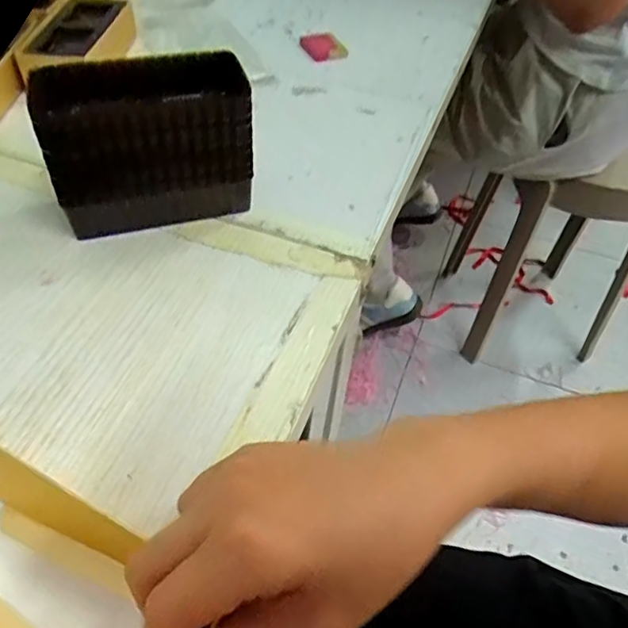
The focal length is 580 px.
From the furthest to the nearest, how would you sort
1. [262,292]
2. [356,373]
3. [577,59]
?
1. [356,373]
2. [577,59]
3. [262,292]

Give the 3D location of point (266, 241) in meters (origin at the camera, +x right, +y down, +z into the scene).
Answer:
(-0.030, -0.045, 0.362)

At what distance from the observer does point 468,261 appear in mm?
1491

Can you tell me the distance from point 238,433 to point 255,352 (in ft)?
0.15

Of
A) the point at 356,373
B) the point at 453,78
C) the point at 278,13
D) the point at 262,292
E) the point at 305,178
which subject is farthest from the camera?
the point at 356,373

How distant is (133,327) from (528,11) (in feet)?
2.49

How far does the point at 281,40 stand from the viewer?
1.771 feet

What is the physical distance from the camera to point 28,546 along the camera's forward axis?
238 mm

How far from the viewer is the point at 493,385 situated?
1.22 meters

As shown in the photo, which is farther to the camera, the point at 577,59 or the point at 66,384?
the point at 577,59

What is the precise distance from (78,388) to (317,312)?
5.07 inches

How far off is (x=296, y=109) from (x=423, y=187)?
93.8 cm

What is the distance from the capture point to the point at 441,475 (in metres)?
0.21

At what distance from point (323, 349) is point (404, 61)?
1.061ft

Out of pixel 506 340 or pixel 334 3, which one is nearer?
pixel 334 3

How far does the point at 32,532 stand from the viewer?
0.24 metres

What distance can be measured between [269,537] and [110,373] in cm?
14.6

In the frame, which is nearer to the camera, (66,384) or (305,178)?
(66,384)

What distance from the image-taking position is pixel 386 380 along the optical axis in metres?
1.16

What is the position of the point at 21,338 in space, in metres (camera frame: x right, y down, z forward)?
(-0.152, 0.013, 0.302)

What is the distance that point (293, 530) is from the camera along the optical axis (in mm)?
182

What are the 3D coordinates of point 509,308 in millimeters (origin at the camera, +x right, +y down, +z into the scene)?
(432, -11, 1285)

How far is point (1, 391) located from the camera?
0.921ft
